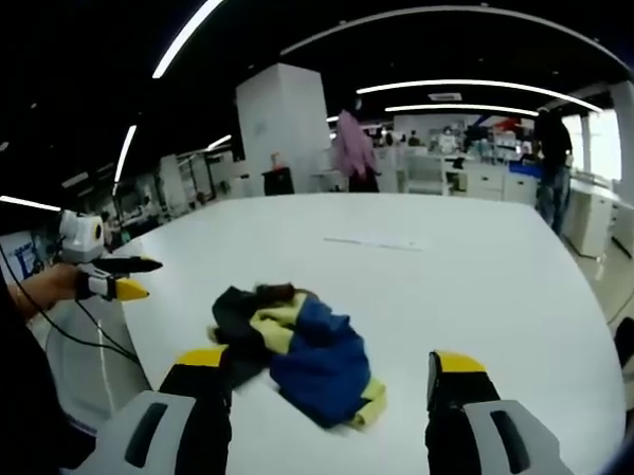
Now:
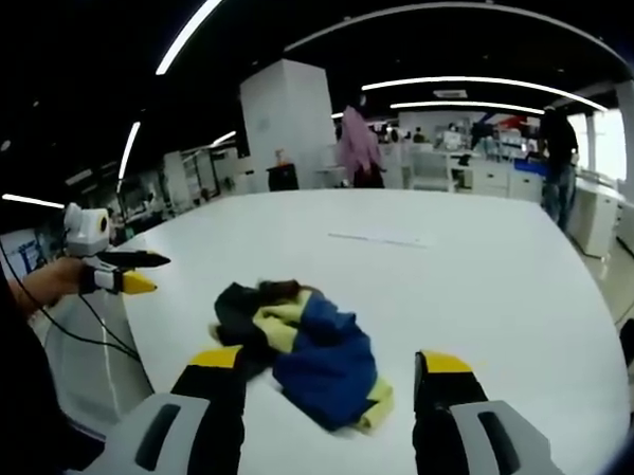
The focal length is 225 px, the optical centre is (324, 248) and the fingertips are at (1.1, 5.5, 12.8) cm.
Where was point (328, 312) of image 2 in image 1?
[323, 314]
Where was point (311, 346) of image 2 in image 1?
[306, 347]
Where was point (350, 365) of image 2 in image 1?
[344, 365]
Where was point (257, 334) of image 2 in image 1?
[254, 336]
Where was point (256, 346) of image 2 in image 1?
[253, 347]
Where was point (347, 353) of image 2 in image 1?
[341, 354]
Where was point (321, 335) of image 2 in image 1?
[316, 337]
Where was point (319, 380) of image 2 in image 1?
[313, 379]
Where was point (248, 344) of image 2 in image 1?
[243, 345]
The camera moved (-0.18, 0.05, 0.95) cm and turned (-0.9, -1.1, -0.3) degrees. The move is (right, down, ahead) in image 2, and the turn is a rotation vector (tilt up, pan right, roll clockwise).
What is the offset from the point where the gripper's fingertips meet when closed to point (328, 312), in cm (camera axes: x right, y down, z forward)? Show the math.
Match in image 1: (323, 314)
Lens distortion: small
Corrected for the turn = (323, 314) rotated by (0.9, 1.1, 0.3) degrees = (327, 310)
Parallax in y = 310 - 312 = -2 px, too small to triangulate
Depth by eye: about 26.9 cm
Right of the camera: about 0.5 cm
Down from the camera: about 7.9 cm
Offset = (right, down, depth) - fingertips = (0.5, 7.9, 26.9) - (1.1, 5.5, 12.8) = (-0.6, 2.4, 14.1) cm
Would closing now pinch that exact spot? no
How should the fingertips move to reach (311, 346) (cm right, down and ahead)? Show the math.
Match in image 1: (306, 347)
Lens distortion: small
Corrected for the turn = (306, 347) rotated by (0.9, 1.1, 0.3) degrees = (310, 343)
Parallax in y = 343 - 346 = -3 px, too small to triangulate
Depth by eye: about 24.4 cm
Right of the camera: about -1.5 cm
Down from the camera: about 11.4 cm
Offset = (right, down, depth) - fingertips = (-1.5, 11.4, 24.4) - (1.1, 5.5, 12.8) = (-2.6, 5.9, 11.6) cm
Would closing now pinch that exact spot? no
